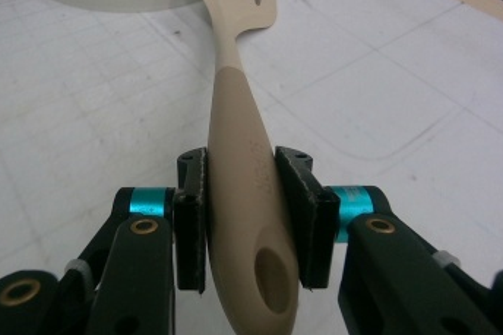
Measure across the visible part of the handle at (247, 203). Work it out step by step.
Physical span ~ 1.9 cm
Edges: (212, 209), (283, 197)
Span in the image = sqrt((283 - 212)**2 + (209 - 197)**2) = 72 px
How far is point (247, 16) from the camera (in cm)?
24.0
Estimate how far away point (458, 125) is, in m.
0.196
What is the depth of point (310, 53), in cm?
23.0
